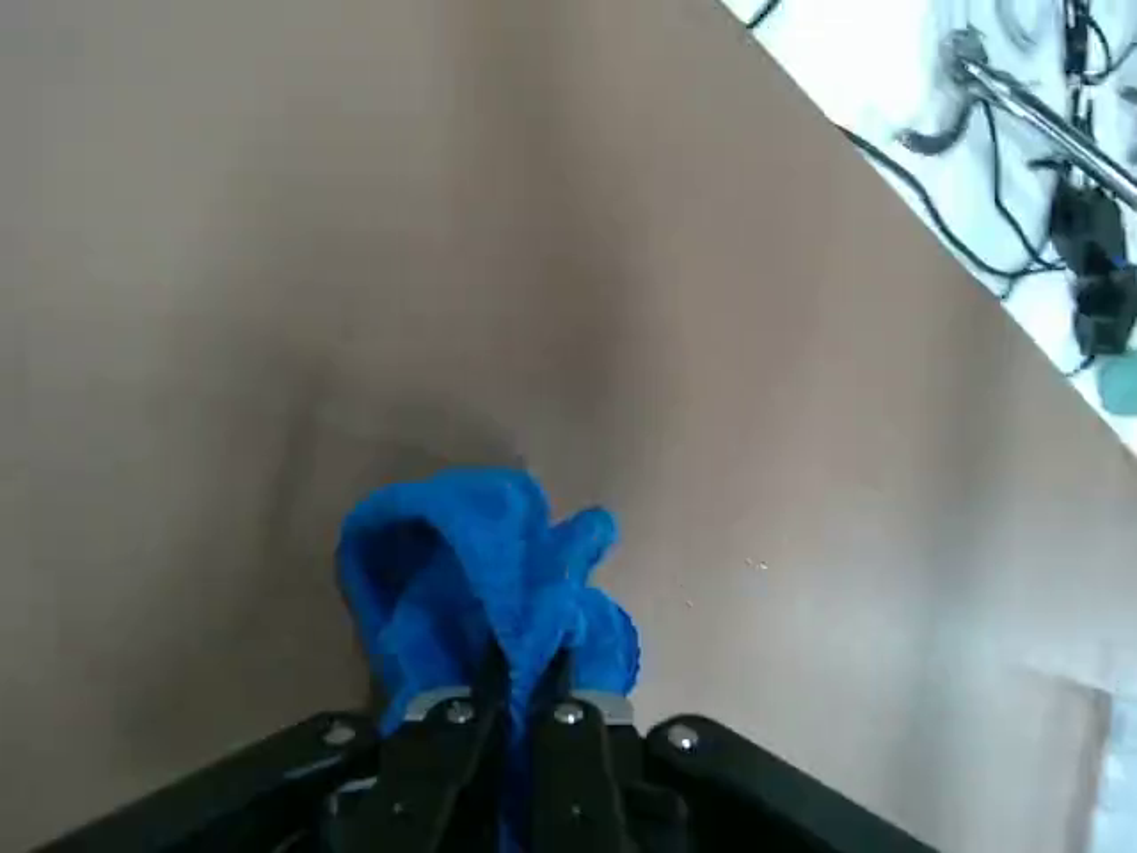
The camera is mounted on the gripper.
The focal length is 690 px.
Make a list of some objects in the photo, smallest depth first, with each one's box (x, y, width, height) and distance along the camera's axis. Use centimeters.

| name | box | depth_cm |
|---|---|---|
| metal rod | [954, 52, 183, 158] | 48.5 |
| black power adapter | [1050, 176, 87, 185] | 61.1 |

